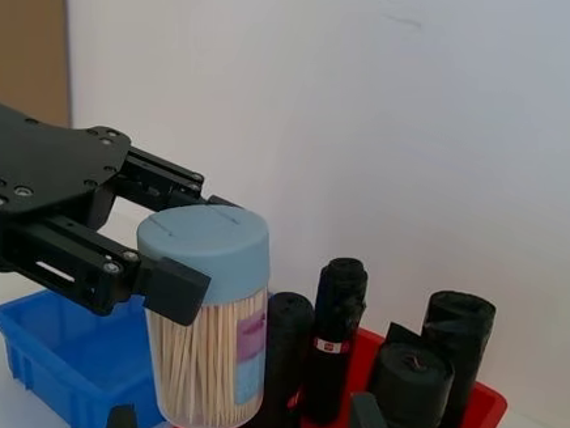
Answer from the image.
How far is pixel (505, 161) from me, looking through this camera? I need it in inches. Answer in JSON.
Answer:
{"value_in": 20}
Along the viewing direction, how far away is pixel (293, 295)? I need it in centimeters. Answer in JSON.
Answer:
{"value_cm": 36}
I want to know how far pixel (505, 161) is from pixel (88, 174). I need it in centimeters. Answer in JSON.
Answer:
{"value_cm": 41}
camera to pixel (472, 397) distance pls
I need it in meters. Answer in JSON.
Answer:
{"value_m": 0.45}
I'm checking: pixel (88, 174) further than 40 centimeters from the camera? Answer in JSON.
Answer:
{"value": false}
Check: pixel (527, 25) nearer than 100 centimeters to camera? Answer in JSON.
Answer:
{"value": true}
